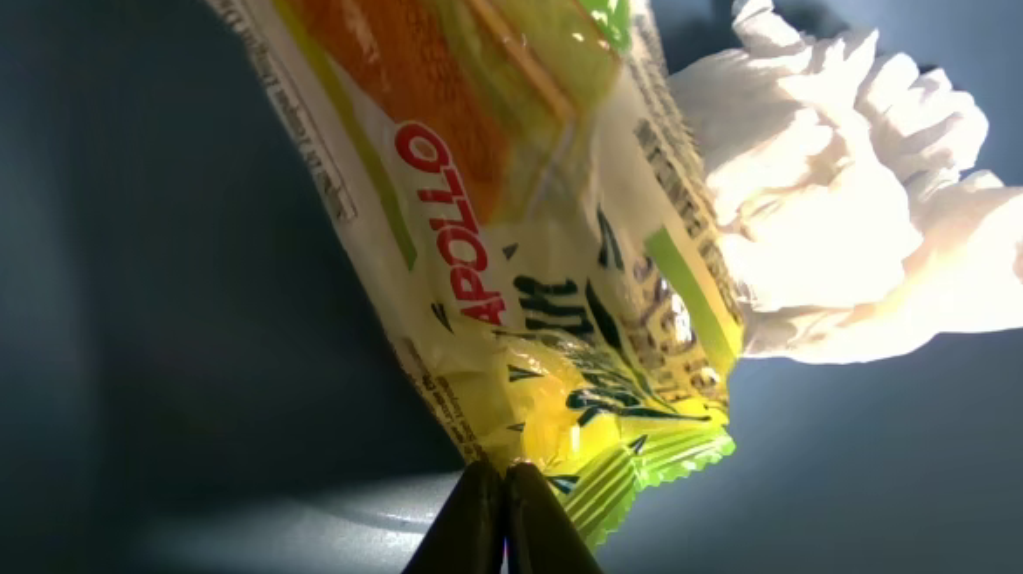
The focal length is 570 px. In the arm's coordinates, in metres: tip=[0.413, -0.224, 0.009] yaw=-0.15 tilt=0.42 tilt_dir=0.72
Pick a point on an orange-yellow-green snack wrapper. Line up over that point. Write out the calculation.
Orange-yellow-green snack wrapper: pixel (466, 89)
Spot straight below the gripper: (474, 464)
Gap right in the picture ≈ -0.007 m
Gap up in the picture ≈ 0.062 m
Picture right, in the arm's axes = (cos(yaw), sin(yaw)) = (cos(-0.15), sin(-0.15)) = (0.989, -0.149)
Picture up, in the arm's axes = (-sin(yaw), cos(yaw)) = (0.149, 0.989)
Move = gap right × picture right + gap up × picture up = -0.007 × (0.989, -0.149) + 0.062 × (0.149, 0.989) = (0.002, 0.062) m
Target = tip + move = (0.413, -0.224) + (0.002, 0.062) = (0.415, -0.162) m
Length of the move = √(0.002² + 0.062²) = 0.062 m
Lined up before moving (within 0.02 m)? 0.062 ≥ 0.02, so no
